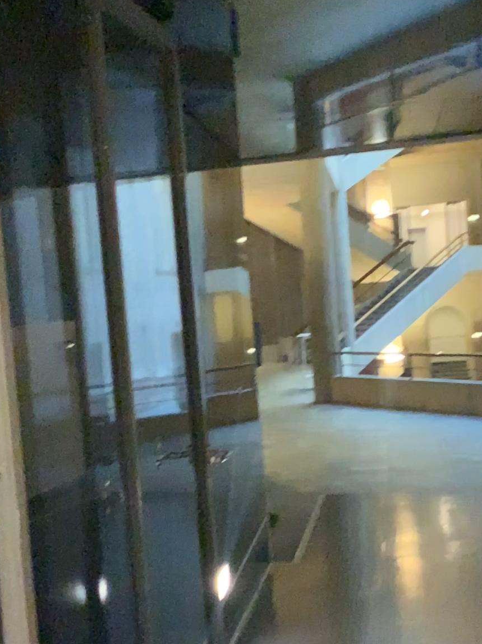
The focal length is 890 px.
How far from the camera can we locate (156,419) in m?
3.14

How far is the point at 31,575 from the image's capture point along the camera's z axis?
1914 mm

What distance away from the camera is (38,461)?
93.0 inches

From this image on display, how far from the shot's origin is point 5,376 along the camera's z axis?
183 centimetres

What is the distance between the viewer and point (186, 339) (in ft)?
10.3

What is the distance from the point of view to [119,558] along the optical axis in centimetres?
269

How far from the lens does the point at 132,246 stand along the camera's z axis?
9.90 ft

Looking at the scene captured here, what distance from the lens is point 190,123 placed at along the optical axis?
10.3 ft
